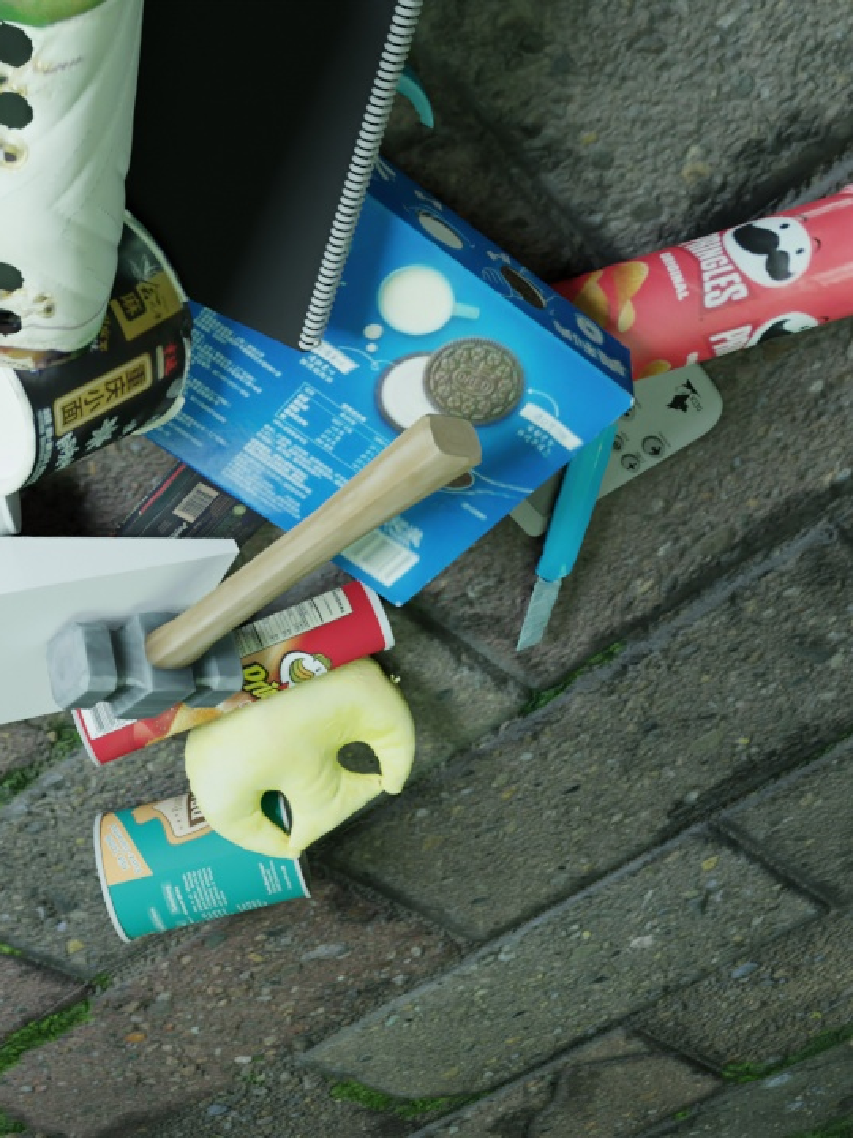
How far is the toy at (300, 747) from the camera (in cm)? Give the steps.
Opposite edges: (200, 813), (413, 720)
Actual span across the view ≈ 16.5 cm
Span in the image = √((413 − 200)² + (813 − 720)²) = 232 px
Focal length ≈ 1450 px
Distance from the camera = focal length × actual span / span in the image = 1450 × 16.5 / 232 = 103.1 cm
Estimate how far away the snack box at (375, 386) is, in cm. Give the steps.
Opposite edges: (186, 287), (493, 526)
Actual span across the view ≈ 20.9 cm
Span in the image = √((493 − 186)² + (526 − 287)²) = 389 px
Distance from the camera = focal length × actual span / span in the image = 1450 × 20.9 / 389 = 77.9 cm
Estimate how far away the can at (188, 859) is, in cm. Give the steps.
Opposite edges: (107, 911), (299, 863)
Actual span across the view ≈ 15.1 cm
Span in the image = √((299 − 107)² + (911 − 863)²) = 198 px
Distance from the camera = focal length × actual span / span in the image = 1450 × 15.1 / 198 = 110.6 cm
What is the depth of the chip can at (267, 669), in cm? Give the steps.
Opposite edges: (80, 734), (384, 608)
Actual span across the view ≈ 22.1 cm
Span in the image = √((384 − 80)² + (734 − 608)²) = 329 px
Distance from the camera = focal length × actual span / span in the image = 1450 × 22.1 / 329 = 97.4 cm
